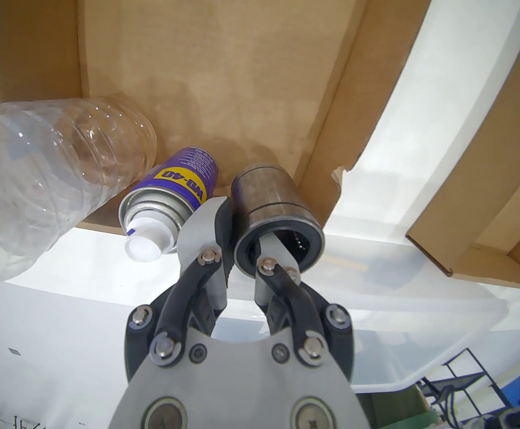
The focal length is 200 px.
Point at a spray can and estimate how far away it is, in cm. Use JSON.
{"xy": [156, 209], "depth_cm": 10.0}
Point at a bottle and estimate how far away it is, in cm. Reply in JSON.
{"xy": [67, 155], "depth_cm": 8.1}
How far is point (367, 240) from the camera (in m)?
0.232
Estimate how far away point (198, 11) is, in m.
0.125
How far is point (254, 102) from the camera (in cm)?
15.6
